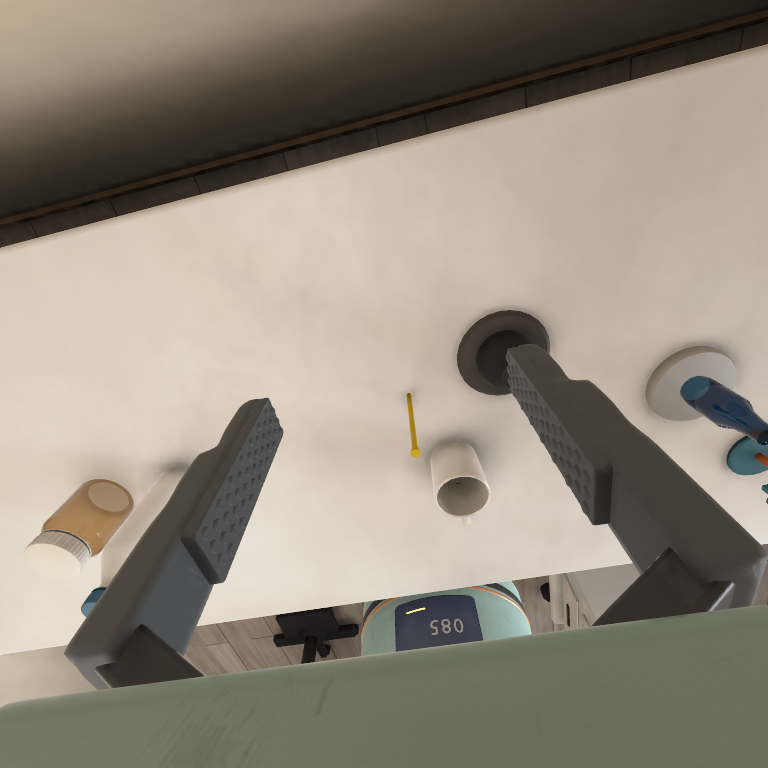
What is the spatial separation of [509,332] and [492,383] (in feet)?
0.20

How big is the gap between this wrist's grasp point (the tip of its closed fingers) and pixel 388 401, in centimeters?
36.5

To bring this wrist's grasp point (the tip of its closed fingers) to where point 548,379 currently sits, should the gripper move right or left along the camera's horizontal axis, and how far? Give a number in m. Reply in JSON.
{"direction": "right", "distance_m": 0.042}

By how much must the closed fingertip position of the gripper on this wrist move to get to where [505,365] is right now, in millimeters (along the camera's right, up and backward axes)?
(127, 23, -280)

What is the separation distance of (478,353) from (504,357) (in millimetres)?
38

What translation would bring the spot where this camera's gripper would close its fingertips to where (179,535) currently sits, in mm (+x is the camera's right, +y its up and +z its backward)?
(-45, -29, 52)

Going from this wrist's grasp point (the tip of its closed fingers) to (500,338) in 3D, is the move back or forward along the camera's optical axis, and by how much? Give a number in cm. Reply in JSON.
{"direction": "forward", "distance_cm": 29.8}

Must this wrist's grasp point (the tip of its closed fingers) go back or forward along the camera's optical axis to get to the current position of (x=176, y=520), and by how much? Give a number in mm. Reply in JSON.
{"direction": "back", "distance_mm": 49}

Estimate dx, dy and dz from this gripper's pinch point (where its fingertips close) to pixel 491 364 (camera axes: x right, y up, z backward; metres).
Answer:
(0.116, 0.024, -0.293)

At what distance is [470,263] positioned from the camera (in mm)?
421

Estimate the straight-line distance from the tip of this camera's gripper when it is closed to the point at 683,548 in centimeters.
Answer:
9.1

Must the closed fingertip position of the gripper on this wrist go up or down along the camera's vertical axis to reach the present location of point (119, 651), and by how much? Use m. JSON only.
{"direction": "down", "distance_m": 0.040}

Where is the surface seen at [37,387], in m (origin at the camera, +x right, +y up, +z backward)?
(-0.433, -0.004, -0.490)

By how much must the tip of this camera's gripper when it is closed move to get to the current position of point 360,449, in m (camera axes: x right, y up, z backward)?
(-0.034, -0.086, -0.398)

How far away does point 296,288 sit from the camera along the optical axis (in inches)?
17.07

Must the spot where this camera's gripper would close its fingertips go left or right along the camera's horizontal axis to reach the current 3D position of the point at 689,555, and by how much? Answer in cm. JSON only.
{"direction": "right", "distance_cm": 4.1}

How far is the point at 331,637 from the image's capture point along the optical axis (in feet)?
6.99

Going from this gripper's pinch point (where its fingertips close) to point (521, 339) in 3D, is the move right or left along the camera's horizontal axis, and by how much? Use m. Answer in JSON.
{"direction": "right", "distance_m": 0.149}

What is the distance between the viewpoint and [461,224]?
1.324 ft

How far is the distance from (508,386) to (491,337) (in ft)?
0.20
